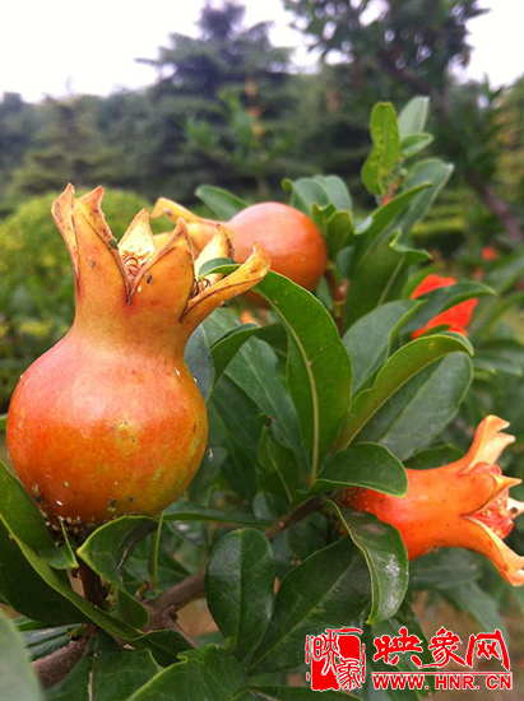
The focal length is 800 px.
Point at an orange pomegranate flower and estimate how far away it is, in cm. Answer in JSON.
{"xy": [449, 315], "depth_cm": 28.6}
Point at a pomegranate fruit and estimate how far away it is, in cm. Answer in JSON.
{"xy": [120, 372], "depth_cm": 13.5}
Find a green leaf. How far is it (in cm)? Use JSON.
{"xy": [310, 365], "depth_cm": 16.9}
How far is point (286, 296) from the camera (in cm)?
15.4
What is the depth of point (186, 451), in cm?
13.7
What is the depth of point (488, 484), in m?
0.168
